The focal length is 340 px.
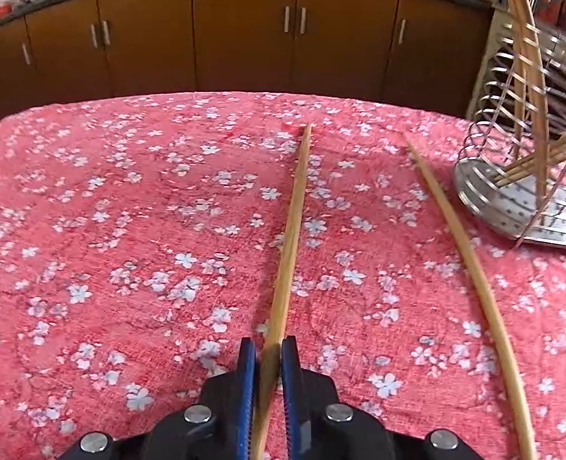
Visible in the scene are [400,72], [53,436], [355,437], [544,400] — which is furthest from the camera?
[400,72]

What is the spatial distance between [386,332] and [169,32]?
1333 mm

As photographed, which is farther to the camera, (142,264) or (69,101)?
(69,101)

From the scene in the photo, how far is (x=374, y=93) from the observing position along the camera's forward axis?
1.302 meters

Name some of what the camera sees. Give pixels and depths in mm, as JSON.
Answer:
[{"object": "wooden chopstick", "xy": [295, 214], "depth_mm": 181}, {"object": "red flowered tablecloth", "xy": [51, 263], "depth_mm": 150}]

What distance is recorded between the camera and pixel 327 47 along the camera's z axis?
1.166 m

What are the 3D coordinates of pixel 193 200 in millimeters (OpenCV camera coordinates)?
(-51, -17, 189)

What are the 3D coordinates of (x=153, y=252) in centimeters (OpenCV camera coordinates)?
(-6.4, 1.0, 16.0)

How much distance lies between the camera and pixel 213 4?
102.4 centimetres

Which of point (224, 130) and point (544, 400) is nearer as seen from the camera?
point (544, 400)

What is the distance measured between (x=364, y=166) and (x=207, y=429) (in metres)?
0.195

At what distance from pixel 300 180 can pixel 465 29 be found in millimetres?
1374

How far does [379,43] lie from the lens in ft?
3.742

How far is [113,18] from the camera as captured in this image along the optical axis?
1009 mm

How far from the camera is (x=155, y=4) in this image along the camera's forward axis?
0.997 m

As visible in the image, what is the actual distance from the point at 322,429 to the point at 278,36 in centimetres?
132.0

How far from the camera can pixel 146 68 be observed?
1.187 meters

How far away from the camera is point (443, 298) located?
0.152 meters
